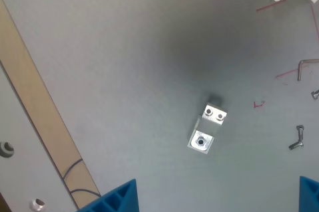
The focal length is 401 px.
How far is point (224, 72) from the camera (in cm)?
32.1
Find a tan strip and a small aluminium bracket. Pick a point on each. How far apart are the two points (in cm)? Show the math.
Tan strip: at (36, 101), depth ≈ 32.6 cm
Small aluminium bracket: at (207, 127), depth ≈ 32.7 cm
Difference across the image ≈ 13.8 cm
Depth difference = 32.7 − 32.6 = 0.1 cm
Distance = √(difference across the image² + depth difference²) = √(13.8² + 0.1²) = 13.8 cm
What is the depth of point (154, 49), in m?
0.313
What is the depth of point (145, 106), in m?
0.330
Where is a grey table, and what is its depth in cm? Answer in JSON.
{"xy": [133, 96], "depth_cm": 32.6}
